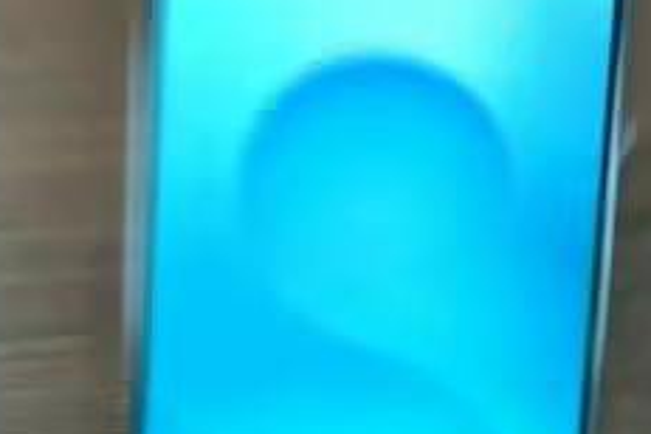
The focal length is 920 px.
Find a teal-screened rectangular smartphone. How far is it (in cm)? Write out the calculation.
Position in the image: (376, 348)
Edge pixels: (127, 338), (597, 358)
Size in pixels = sqrt((597 - 127)^2 + (358 - 338)^2) = 470 px
Physical size ≈ 7.2 cm
Distance = focal length * physical size / size in pixels = 920 * 7.2 / 470 = 14.1 cm
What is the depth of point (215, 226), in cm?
13.5
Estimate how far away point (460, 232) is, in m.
0.136
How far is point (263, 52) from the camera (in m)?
0.133
